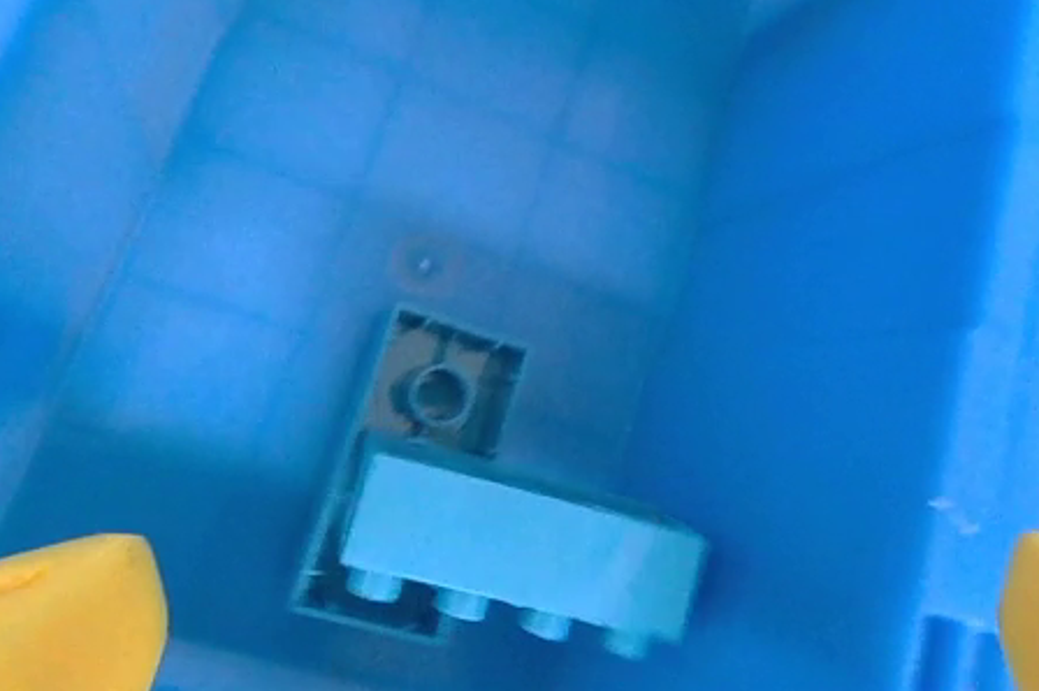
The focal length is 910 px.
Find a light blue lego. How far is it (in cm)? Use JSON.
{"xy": [464, 527], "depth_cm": 16.0}
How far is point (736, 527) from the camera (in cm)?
17.1
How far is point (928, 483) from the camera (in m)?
0.130
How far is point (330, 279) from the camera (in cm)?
21.0
